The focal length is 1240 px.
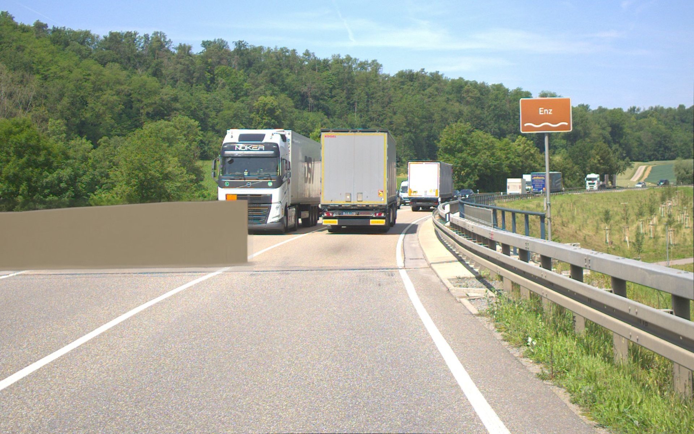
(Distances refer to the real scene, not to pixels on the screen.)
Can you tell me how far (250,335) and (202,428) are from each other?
5.12 meters

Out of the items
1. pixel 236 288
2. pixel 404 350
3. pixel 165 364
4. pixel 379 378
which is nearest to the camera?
pixel 379 378

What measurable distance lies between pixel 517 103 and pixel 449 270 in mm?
3642

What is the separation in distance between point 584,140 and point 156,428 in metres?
15.0

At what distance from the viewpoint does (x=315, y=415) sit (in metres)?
8.56

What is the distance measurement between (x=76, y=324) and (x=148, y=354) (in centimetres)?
286

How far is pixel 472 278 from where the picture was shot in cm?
2165

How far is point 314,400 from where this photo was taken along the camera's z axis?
9.16m

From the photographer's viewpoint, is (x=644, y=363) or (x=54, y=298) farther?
(x=54, y=298)

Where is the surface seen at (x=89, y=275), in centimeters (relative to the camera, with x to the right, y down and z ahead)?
(-464, 114, 2255)

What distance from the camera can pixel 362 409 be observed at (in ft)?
28.6

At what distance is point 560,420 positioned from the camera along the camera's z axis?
838cm

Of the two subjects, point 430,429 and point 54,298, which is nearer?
point 430,429

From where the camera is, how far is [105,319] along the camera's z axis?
14.7m

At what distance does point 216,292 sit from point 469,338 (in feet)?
21.7

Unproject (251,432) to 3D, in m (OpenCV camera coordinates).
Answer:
(-0.59, 1.39, 7.92)

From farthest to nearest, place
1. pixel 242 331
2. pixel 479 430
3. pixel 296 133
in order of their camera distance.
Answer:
pixel 296 133
pixel 242 331
pixel 479 430

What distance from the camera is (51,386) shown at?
9.62 m

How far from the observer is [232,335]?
43.1 ft

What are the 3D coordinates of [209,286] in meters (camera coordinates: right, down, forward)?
(-2.14, 1.17, 19.66)

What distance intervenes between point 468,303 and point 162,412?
938 cm

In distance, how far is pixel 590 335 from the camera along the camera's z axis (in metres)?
12.8

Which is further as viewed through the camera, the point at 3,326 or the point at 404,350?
the point at 3,326
